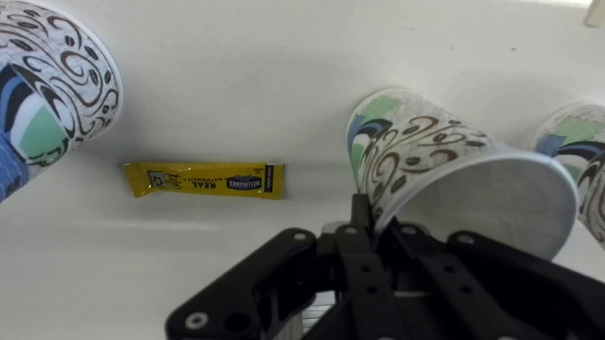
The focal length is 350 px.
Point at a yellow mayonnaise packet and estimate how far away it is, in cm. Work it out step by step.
Pixel: (203, 179)
Opposite edges: (126, 179), (283, 181)
Size in pixels = √((283 − 126)² + (181 − 179)²) = 157 px
Real size ≈ 11.3 cm
Distance from the camera = focal length × real size / size in pixels = 350 × 11.3 / 157 = 25.2 cm
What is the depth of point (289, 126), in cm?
24.0
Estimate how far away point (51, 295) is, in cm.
32.3
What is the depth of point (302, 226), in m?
0.29
